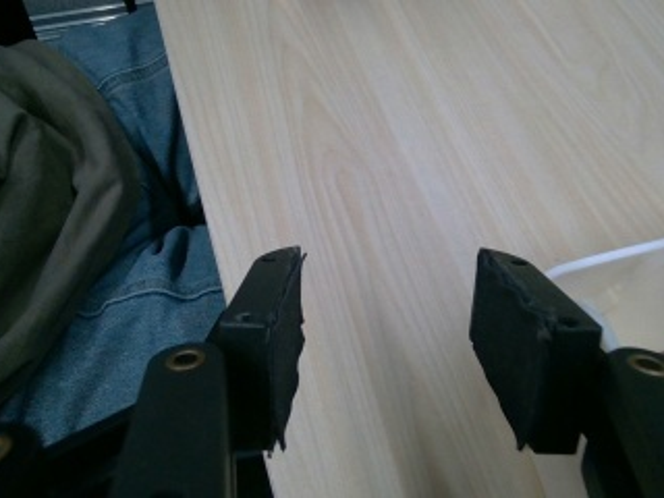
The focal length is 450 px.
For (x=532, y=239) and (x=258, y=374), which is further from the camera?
(x=532, y=239)

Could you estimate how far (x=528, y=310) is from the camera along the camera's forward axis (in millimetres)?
74

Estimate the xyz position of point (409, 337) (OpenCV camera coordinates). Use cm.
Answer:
(3.5, 3.9, 19.9)

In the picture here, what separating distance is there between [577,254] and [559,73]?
4.68 inches

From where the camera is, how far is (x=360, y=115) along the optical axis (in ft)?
0.816

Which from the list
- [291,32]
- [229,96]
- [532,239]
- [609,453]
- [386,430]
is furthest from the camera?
[291,32]

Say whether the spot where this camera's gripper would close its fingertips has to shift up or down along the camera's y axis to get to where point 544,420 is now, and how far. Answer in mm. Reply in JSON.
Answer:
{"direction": "down", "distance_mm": 21}

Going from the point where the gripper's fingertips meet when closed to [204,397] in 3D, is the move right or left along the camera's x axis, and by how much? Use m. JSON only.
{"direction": "left", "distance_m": 0.029}

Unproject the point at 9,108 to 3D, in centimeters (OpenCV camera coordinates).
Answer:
(-20.3, -8.8, 28.7)

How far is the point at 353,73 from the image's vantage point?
26.1 cm

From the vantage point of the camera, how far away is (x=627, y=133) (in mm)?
247

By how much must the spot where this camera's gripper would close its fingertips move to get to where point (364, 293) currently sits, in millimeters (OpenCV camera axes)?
(3, 14, 95)

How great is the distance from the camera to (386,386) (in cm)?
19.0

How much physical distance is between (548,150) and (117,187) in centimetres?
26.9

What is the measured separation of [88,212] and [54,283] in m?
0.051

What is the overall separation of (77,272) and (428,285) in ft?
0.686

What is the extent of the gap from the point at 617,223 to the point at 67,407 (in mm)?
319

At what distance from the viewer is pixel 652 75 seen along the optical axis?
26.5 centimetres

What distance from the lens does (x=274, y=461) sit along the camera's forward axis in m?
0.178

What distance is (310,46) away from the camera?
269 millimetres

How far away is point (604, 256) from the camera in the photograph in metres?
0.159

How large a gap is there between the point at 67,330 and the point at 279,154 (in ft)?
0.567

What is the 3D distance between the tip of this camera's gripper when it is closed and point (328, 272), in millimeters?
100

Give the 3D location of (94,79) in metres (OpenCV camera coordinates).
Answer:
(-0.193, -0.138, 0.370)

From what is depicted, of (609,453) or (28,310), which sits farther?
(28,310)

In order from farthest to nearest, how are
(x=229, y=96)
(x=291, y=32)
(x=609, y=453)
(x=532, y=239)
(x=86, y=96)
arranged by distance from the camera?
(x=86, y=96) → (x=291, y=32) → (x=229, y=96) → (x=532, y=239) → (x=609, y=453)

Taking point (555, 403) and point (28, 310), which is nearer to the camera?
point (555, 403)
